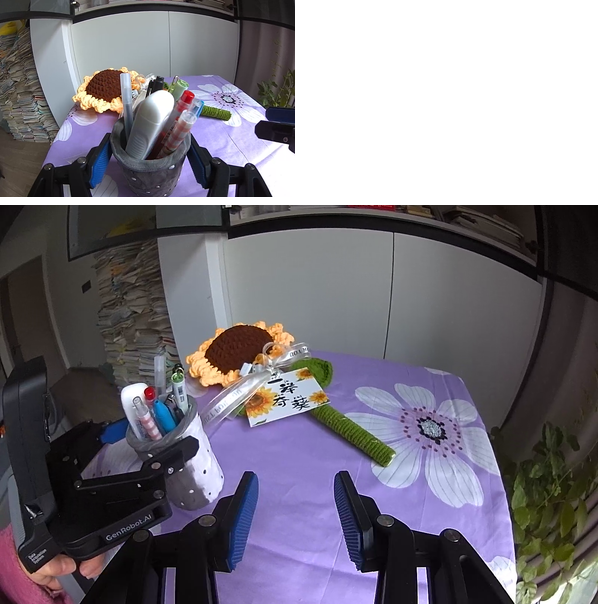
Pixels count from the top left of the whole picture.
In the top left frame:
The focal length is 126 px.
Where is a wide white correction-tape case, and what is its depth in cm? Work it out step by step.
Pixel: (151, 120)
Edges: (134, 116), (161, 130)
Span in pixels = sqrt((161 - 134)^2 + (130 - 116)^2) = 30 px
Real span: about 1.7 cm
Distance = focal length * real span / span in pixels = 126 * 1.7 / 30 = 7.1 cm
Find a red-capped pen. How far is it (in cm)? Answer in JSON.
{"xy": [182, 102], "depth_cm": 7.6}
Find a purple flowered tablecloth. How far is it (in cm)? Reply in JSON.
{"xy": [242, 153], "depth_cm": 17.0}
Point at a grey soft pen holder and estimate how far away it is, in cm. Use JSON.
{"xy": [150, 174], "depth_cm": 7.9}
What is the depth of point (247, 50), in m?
0.637
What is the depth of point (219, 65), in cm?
72.5
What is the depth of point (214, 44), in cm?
64.7
